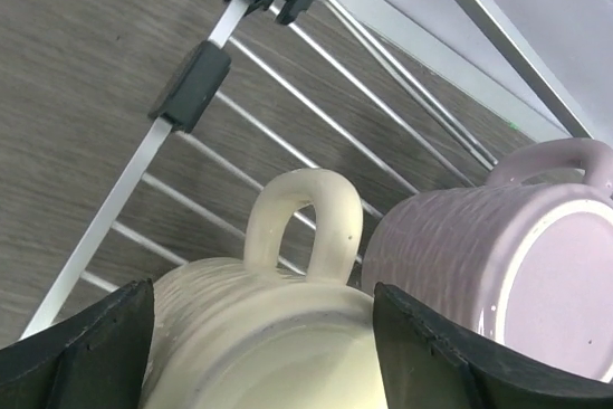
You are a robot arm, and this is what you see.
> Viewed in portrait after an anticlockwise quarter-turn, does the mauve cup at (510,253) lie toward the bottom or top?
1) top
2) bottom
1)
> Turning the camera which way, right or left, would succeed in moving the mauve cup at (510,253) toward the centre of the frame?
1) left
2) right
2)
